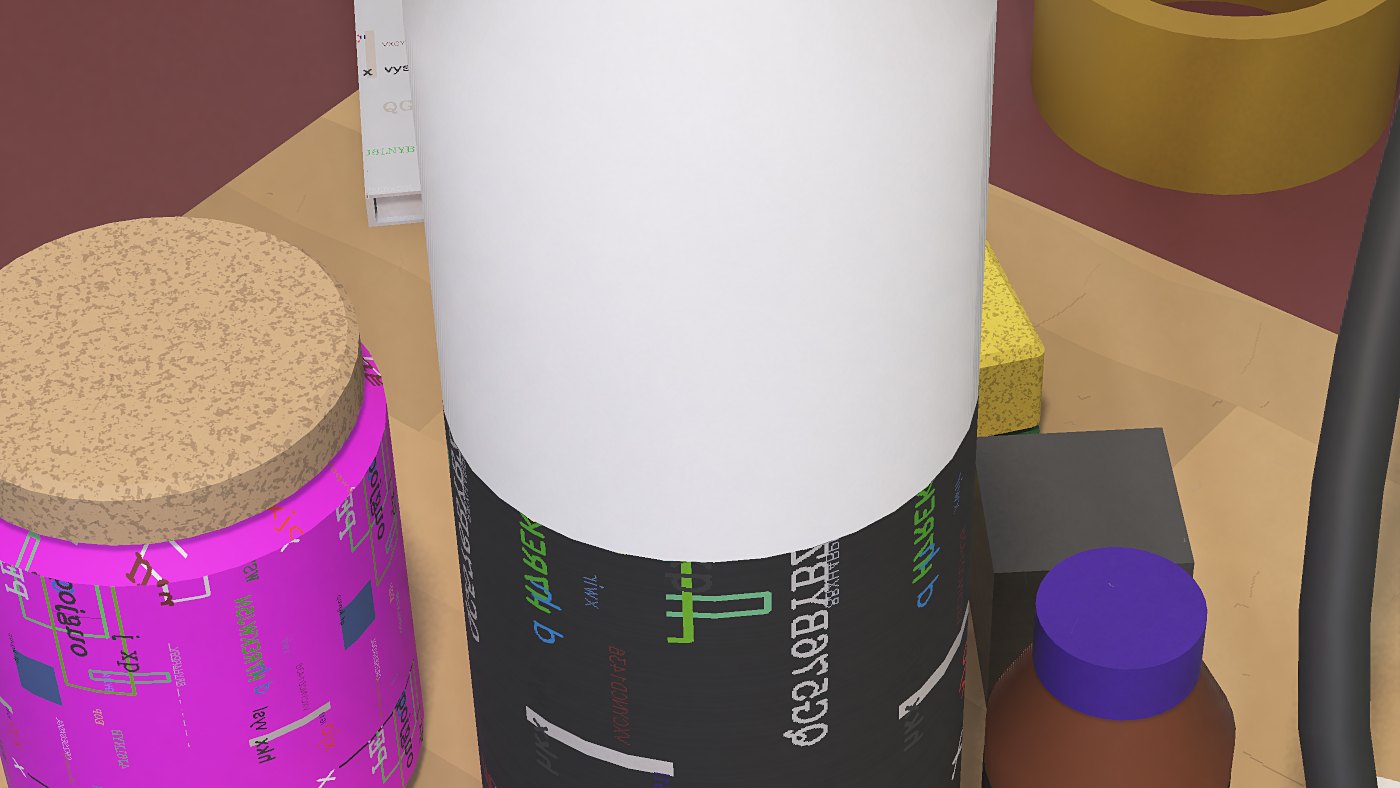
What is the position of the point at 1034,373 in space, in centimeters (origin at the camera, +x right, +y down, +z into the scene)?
(7.5, -0.5, 71.1)

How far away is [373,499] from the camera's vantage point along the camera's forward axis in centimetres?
59.6

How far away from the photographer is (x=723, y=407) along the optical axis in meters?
0.463

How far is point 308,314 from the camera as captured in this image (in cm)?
59.3

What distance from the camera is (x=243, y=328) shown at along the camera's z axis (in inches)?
23.25

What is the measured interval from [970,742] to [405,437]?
0.159 meters

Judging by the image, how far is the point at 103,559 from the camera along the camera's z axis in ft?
1.867

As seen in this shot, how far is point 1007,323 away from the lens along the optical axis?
71.3cm

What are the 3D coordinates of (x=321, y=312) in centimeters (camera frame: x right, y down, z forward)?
(-7.1, -1.5, 59.3)

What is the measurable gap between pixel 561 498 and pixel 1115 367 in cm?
29.2

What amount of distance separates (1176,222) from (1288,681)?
158mm

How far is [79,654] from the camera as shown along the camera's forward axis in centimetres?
58.3

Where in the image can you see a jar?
(197, 520)

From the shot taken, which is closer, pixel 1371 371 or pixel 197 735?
pixel 1371 371

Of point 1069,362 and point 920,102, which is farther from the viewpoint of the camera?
point 1069,362

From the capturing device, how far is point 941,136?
45.0cm

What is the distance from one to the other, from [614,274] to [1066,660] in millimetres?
140
